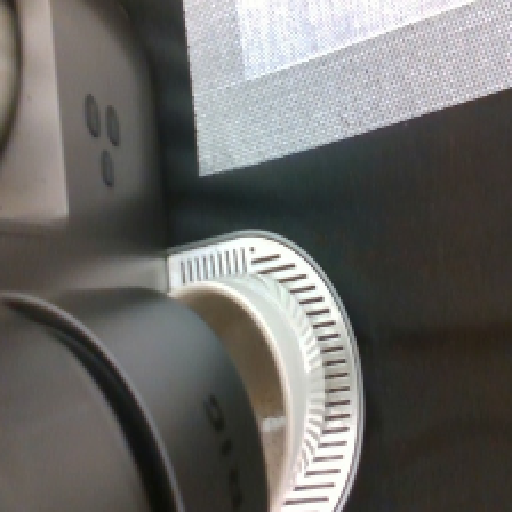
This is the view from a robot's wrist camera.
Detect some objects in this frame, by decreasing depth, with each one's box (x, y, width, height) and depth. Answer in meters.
1. gray woven placemat: [185, 0, 327, 174], 0.403 m
2. white cup: [174, 277, 151, 235], 0.285 m
3. gray coffee machine: [0, 0, 363, 512], 0.140 m

